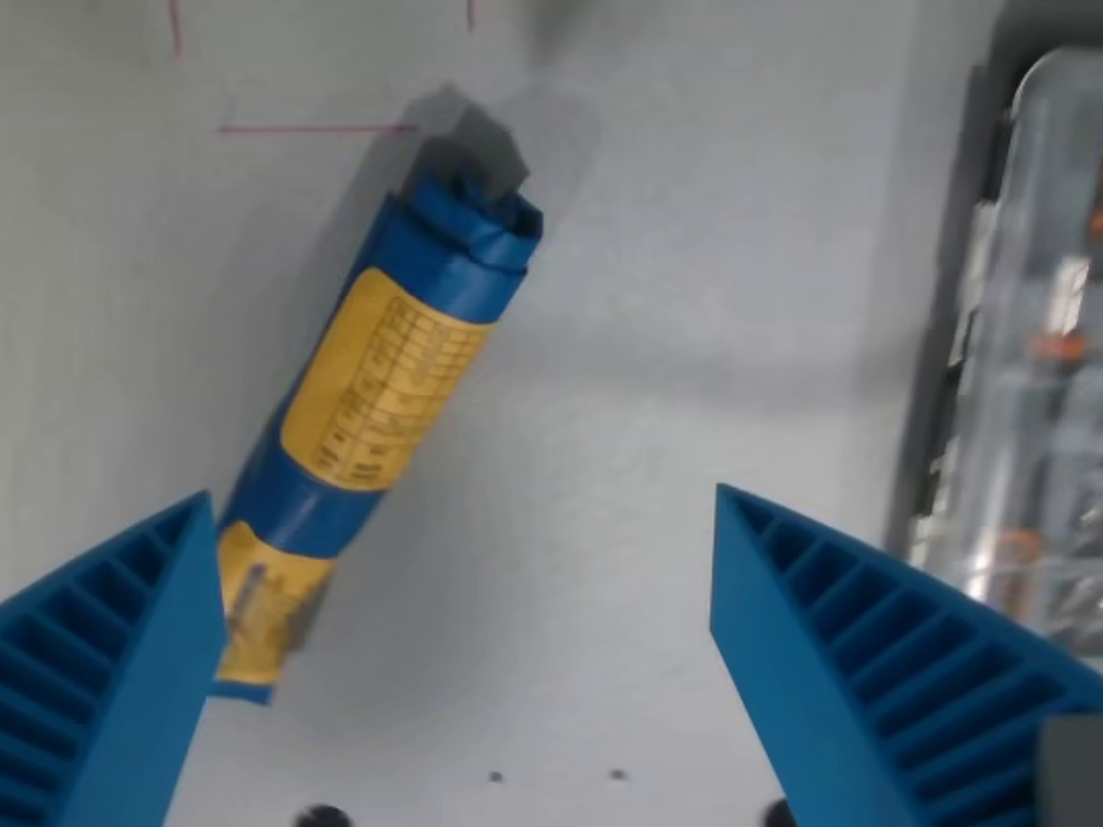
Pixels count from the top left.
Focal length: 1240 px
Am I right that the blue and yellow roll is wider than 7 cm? nope
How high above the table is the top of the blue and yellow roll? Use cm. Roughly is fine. 4 cm
